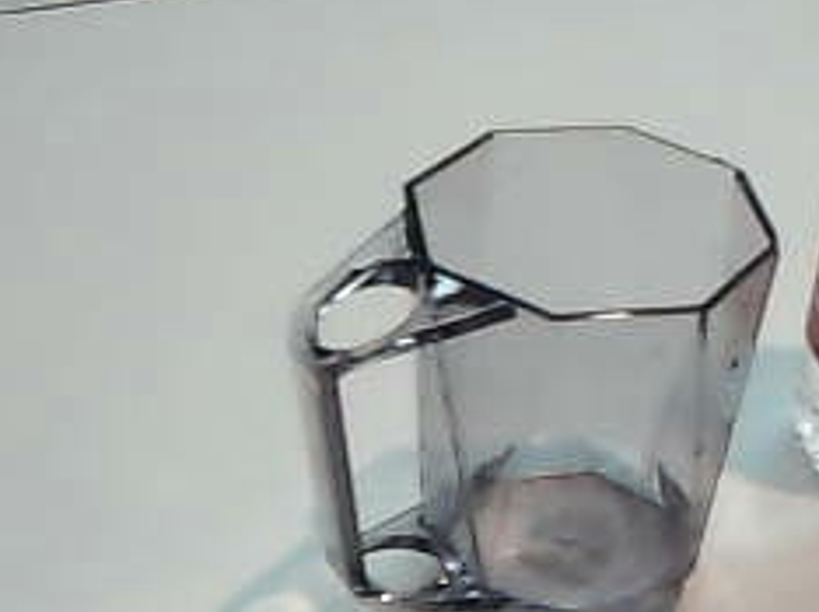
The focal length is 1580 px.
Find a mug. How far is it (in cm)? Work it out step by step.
Pixel: (586, 271)
Endpoints: (447, 606), (584, 125)
Span in the image = sqrt((584 - 447)**2 + (606 - 125)**2) = 500 px
Physical span ~ 11.7 cm
Distance from the camera = focal length * physical span / span in the image = 1580 * 11.7 / 500 = 37.0 cm
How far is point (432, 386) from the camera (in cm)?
33.7
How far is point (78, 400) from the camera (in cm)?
44.7
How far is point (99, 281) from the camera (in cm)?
49.1
